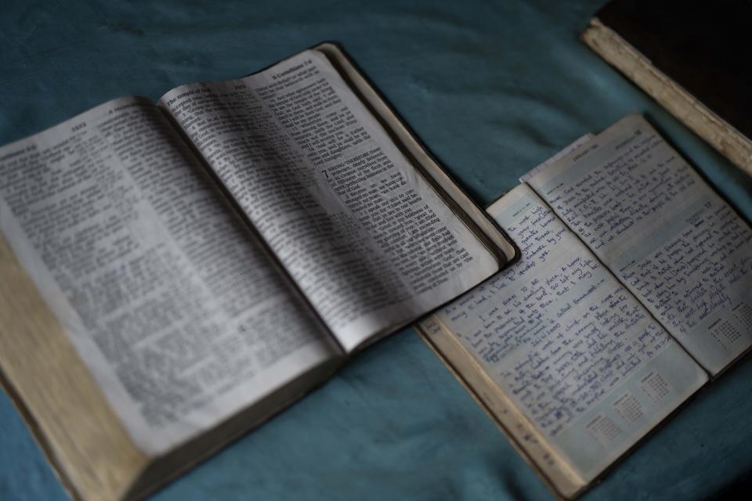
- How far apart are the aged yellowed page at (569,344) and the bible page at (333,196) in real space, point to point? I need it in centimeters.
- 15.6 centimeters.
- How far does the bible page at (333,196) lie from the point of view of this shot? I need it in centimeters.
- 56.6 centimeters.
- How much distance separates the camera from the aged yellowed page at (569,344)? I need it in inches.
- 22.0 inches.
